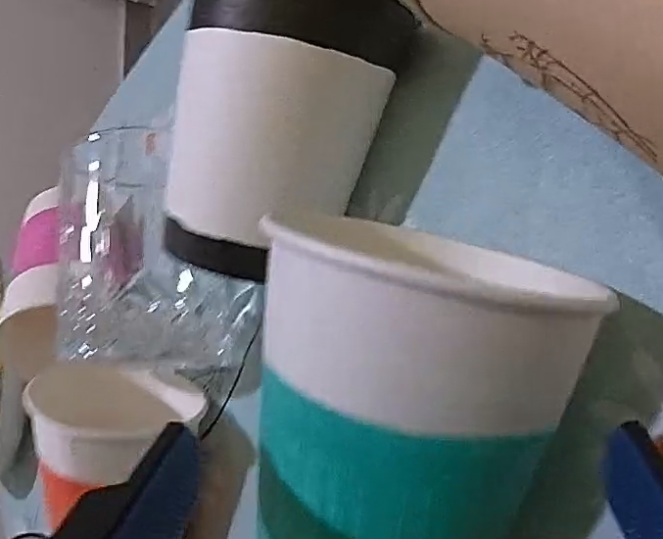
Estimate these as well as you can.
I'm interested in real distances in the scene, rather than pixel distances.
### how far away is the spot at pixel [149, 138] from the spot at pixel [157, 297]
5.8 cm

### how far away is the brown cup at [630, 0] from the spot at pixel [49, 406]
21.8 cm

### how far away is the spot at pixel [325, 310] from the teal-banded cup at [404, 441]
2.6 cm

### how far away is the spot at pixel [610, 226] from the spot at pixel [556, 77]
4.7 cm

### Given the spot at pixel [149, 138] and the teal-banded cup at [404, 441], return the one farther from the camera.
the spot at pixel [149, 138]

